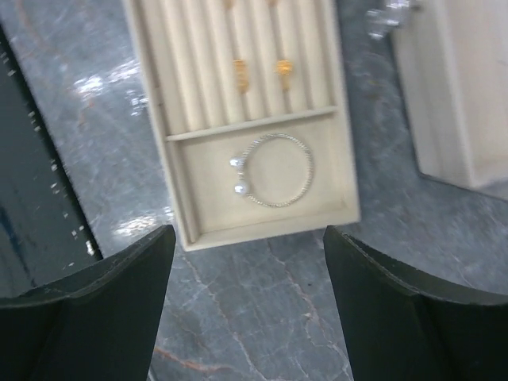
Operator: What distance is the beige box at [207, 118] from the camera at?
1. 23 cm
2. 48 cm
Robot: 1. 23 cm
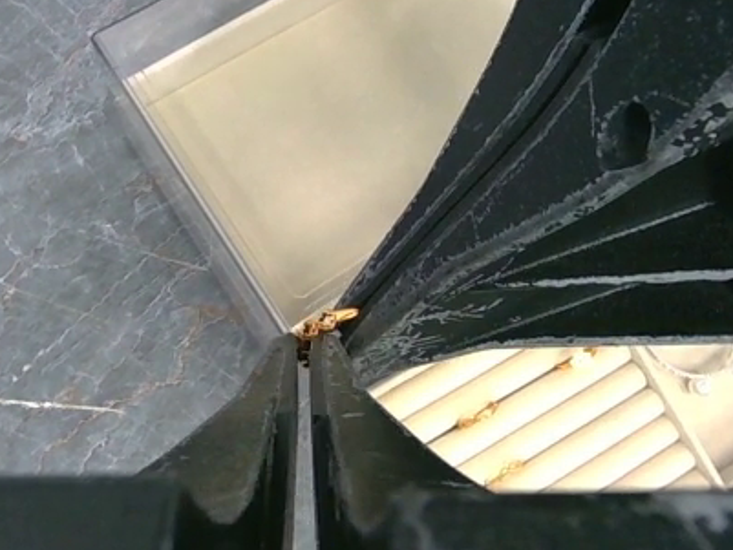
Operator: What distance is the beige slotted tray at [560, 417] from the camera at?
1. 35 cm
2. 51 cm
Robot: 1. 35 cm
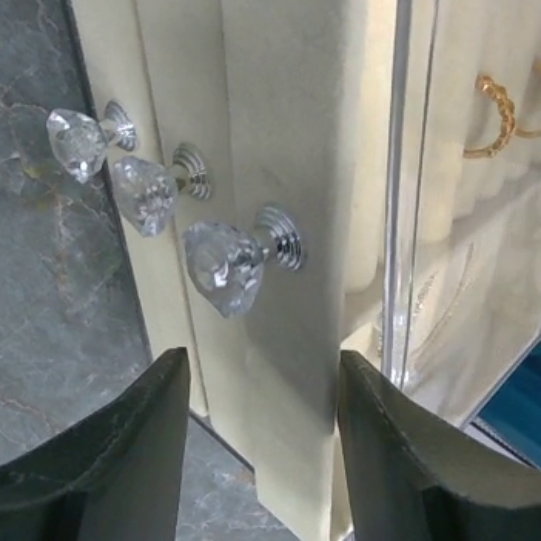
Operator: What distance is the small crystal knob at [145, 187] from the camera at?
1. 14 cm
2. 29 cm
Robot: 1. 14 cm
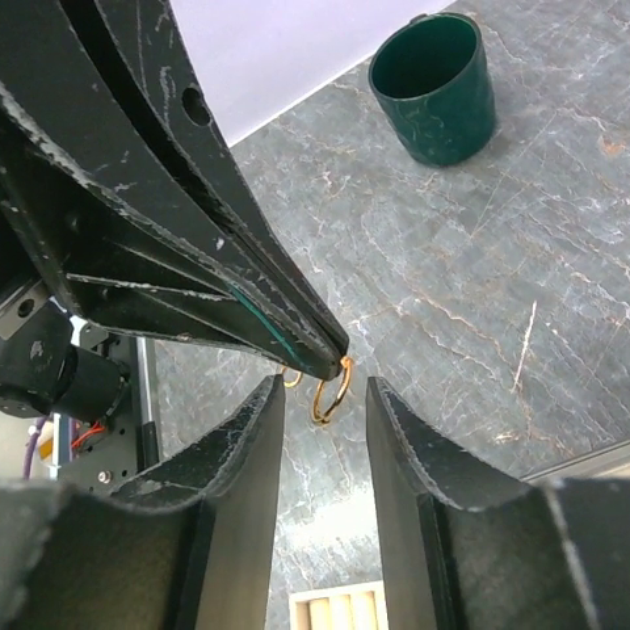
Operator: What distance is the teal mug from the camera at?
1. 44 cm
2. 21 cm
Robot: 1. 44 cm
